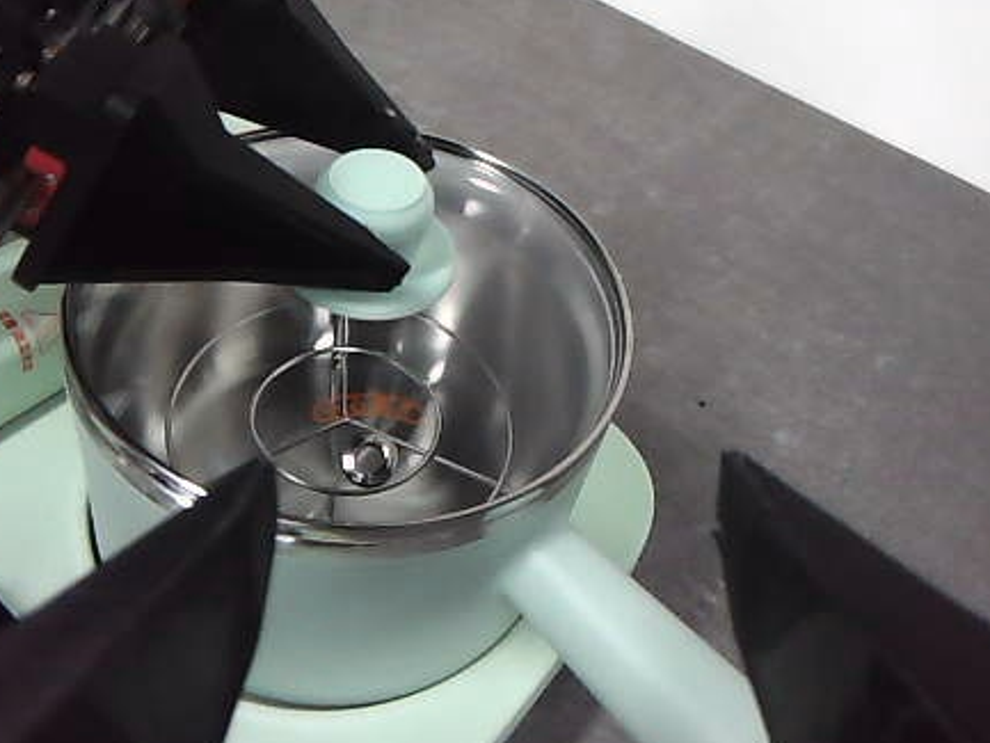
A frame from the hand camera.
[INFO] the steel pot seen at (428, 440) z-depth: 31.6 cm
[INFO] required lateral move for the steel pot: Left
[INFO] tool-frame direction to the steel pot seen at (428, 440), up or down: Down
